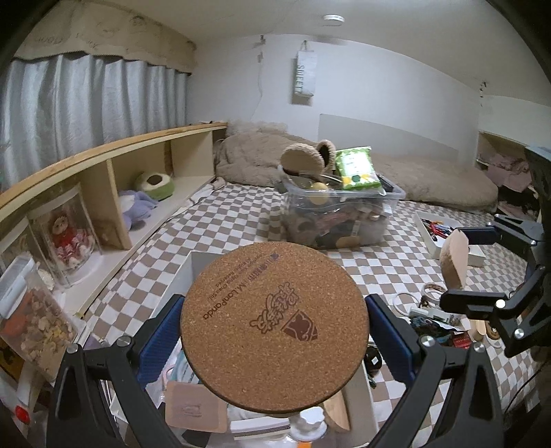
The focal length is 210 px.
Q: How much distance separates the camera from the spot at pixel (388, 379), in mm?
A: 263 millimetres
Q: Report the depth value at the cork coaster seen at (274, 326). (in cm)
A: 9.1 centimetres
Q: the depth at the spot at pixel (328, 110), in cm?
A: 112.2 centimetres
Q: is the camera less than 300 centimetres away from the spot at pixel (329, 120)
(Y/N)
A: Y
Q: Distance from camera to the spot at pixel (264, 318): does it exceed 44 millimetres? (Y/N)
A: Y
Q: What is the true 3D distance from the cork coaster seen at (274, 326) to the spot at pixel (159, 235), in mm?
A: 606 millimetres
